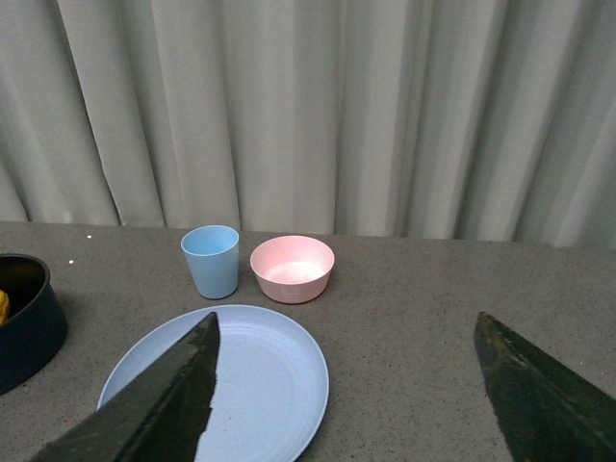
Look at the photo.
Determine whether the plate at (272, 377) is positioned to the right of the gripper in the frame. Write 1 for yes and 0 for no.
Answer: 0
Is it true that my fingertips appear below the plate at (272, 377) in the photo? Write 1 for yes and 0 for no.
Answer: 0
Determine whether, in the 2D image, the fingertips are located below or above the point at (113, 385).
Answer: above
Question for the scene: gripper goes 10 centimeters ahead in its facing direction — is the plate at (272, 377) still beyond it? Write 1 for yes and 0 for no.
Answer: 1
